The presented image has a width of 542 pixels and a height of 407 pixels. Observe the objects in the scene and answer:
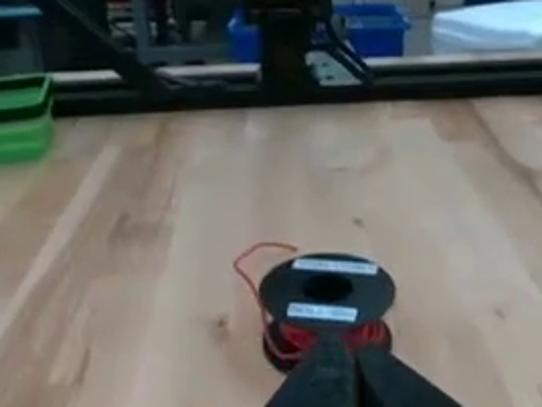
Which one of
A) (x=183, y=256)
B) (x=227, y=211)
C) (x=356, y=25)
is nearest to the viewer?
(x=183, y=256)

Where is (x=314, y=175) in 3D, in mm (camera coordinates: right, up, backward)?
(36, 22, -528)

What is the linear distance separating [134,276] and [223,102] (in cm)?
32.5

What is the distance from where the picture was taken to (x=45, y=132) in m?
0.59

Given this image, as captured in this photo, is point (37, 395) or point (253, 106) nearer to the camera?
point (37, 395)

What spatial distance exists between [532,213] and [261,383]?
0.815 ft

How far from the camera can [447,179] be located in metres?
0.51

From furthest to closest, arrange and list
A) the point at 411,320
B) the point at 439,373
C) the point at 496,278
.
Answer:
the point at 496,278, the point at 411,320, the point at 439,373

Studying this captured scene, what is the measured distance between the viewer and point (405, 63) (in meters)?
0.75

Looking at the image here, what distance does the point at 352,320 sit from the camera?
11.44 inches

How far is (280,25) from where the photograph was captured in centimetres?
66.3

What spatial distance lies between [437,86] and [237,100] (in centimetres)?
21.0

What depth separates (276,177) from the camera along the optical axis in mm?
532

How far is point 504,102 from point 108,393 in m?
0.52

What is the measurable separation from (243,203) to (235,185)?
0.113ft

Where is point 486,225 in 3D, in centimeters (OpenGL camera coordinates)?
(14.7, -1.6, -44.0)

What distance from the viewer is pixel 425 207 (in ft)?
1.54

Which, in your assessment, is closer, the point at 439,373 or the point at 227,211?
the point at 439,373

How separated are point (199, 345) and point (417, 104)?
1.388ft

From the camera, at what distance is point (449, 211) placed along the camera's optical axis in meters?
0.46

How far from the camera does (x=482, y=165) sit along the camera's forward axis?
1.747 ft

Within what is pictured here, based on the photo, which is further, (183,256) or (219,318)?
(183,256)

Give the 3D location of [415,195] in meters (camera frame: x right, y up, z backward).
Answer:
(0.109, 0.005, -0.488)
